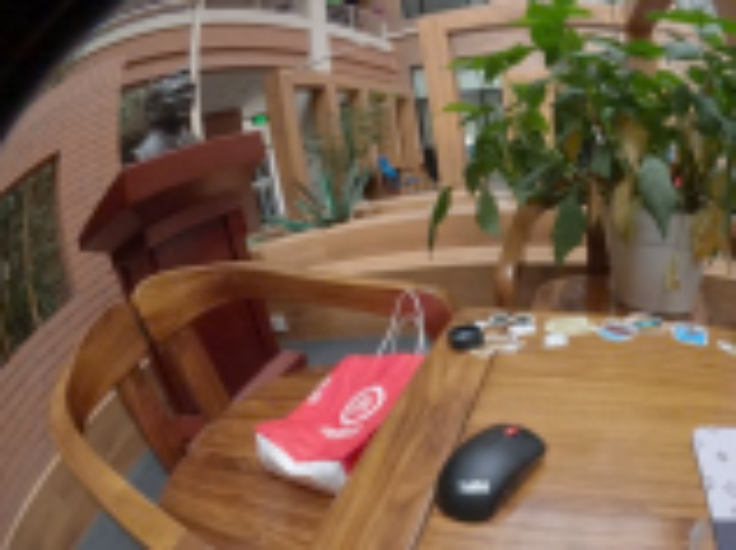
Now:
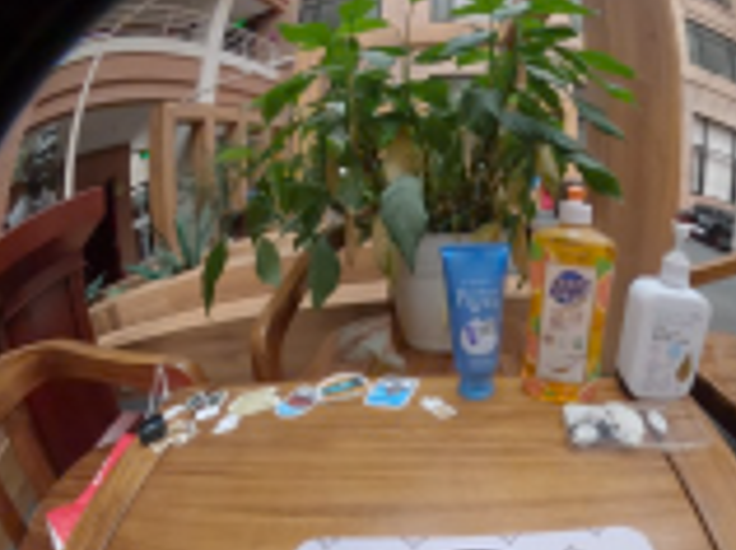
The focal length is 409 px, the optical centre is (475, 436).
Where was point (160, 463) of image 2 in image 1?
[492, 367]
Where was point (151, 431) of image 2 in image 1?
[466, 338]
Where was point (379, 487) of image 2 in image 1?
[725, 397]
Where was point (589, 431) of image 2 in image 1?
out of view
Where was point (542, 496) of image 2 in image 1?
out of view
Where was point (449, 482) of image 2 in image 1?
out of view
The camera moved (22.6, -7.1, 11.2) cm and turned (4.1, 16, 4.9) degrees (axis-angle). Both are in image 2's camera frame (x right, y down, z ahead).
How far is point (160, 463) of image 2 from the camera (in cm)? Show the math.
Same point in image 1: (492, 367)
Lens distortion: too large to triangulate
Depth: about 33.7 cm
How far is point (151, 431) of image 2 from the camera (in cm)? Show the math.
Same point in image 1: (466, 338)
Lens distortion: too large to triangulate
Depth: about 35.8 cm
